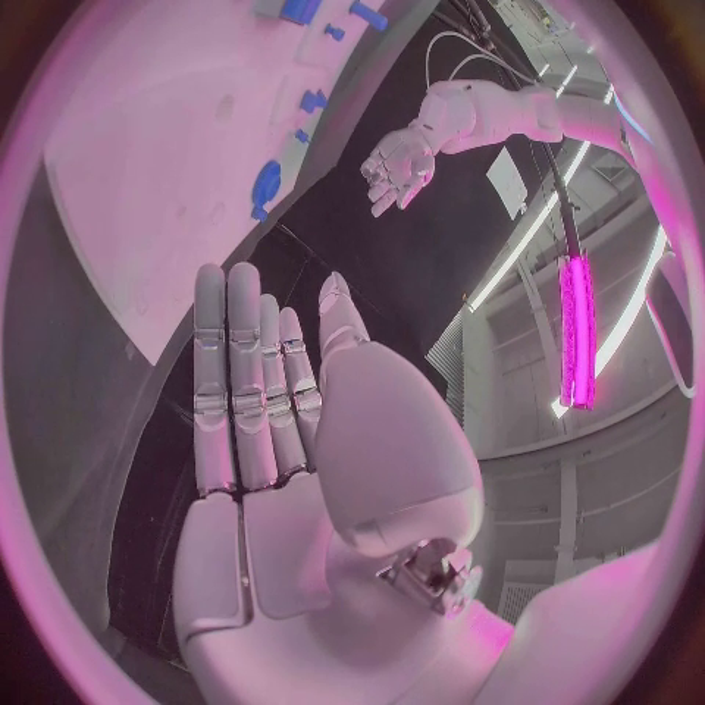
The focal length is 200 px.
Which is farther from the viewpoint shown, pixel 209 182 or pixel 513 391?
pixel 513 391

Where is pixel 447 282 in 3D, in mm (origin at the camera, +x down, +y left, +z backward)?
(-313, -577, -1007)

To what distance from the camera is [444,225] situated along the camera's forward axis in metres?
0.864

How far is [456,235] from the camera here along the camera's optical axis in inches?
34.67

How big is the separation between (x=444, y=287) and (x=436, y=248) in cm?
18.9

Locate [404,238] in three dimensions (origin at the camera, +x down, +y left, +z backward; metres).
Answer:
(-0.460, -0.300, -0.914)

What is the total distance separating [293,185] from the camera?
1.236 feet

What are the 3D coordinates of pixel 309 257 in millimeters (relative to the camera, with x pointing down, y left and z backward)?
(-379, 182, -940)

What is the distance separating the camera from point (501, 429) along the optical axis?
1.924m

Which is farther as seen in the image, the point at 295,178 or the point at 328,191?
the point at 328,191

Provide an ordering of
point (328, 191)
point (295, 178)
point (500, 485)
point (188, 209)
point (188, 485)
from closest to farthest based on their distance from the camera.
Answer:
point (188, 209), point (295, 178), point (188, 485), point (328, 191), point (500, 485)

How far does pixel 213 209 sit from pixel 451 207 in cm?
105.2

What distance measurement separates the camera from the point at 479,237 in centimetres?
86.8

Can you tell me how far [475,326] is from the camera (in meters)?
2.217

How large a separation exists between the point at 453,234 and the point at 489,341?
2099 mm

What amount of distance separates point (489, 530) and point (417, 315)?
81.06 inches

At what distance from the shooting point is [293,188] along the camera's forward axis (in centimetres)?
38.7

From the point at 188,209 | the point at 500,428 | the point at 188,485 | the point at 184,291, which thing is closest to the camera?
the point at 188,209

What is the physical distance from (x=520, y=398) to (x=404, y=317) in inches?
80.47

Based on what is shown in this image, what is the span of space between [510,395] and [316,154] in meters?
2.833

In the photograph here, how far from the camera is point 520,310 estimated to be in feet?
6.631

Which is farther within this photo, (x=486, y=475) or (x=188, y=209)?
(x=486, y=475)

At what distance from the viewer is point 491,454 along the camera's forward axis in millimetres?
1613
